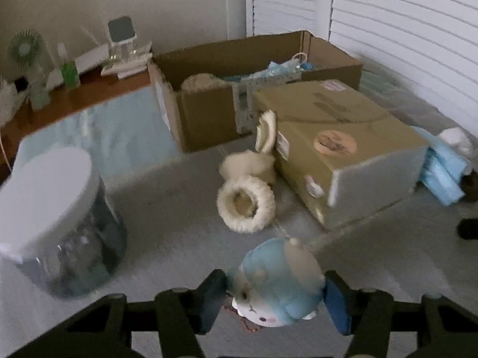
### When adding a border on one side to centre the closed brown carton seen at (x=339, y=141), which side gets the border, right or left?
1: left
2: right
2

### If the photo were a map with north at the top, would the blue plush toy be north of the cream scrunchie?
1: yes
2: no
2

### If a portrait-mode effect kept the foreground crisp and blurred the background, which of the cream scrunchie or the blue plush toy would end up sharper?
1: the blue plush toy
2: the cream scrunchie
1

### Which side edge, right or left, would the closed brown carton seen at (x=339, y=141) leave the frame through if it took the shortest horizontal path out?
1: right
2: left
1

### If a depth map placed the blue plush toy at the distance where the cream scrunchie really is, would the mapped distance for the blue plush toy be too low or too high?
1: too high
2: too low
1

